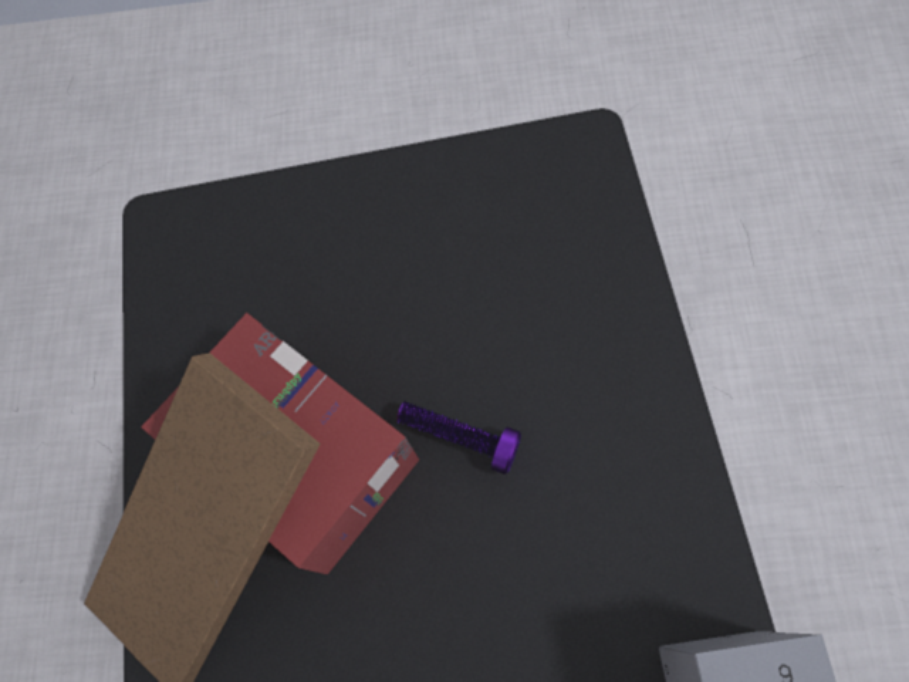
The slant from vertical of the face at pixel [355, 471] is 90 degrees.
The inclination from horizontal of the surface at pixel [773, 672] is 0 degrees.
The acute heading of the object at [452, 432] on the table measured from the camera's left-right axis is 22 degrees.
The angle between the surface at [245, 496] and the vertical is 56 degrees.
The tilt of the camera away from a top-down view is 21 degrees.
